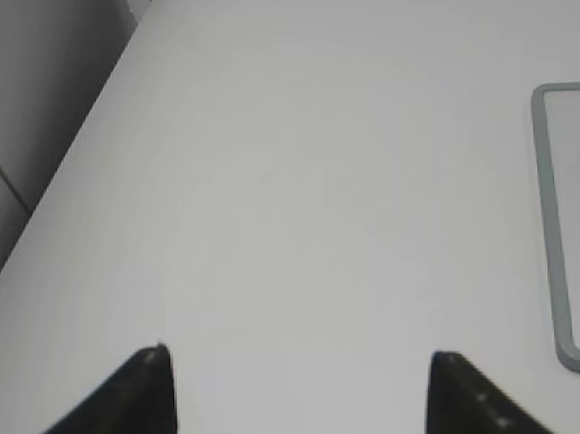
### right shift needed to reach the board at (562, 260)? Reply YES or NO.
YES

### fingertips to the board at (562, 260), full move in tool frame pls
right 15.6 cm, then down 7.6 cm, then forward 24.2 cm

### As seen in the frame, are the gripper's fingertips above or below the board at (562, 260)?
below

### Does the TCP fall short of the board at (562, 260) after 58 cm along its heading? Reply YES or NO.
NO

